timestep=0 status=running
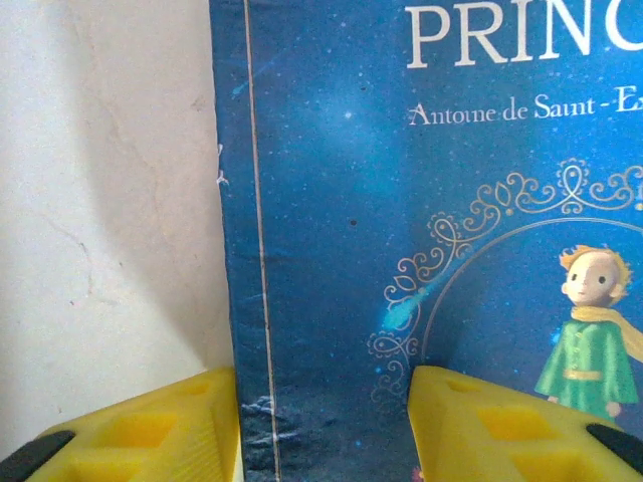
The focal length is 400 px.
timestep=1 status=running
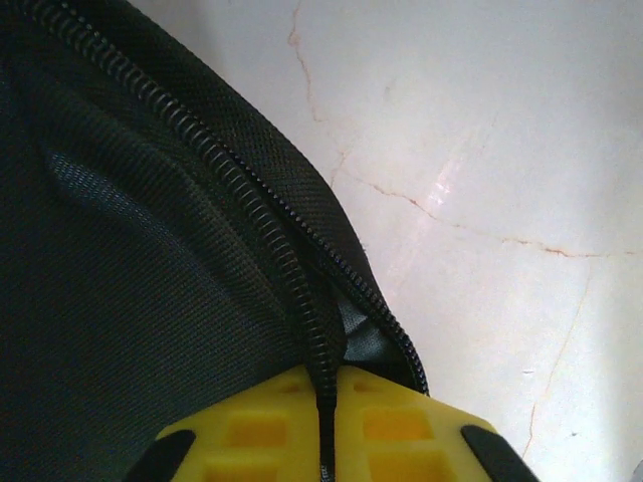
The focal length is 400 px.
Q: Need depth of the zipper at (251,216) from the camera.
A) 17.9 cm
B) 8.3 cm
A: B
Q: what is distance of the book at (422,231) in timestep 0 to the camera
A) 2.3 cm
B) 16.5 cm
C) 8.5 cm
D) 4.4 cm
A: C
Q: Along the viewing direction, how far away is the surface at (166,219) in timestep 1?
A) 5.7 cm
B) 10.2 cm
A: B
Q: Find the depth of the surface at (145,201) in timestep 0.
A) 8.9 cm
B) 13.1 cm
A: A
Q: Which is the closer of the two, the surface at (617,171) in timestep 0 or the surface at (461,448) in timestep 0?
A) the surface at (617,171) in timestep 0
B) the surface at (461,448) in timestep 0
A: B
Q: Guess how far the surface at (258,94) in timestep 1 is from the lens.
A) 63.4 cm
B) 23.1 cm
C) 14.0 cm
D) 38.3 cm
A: C
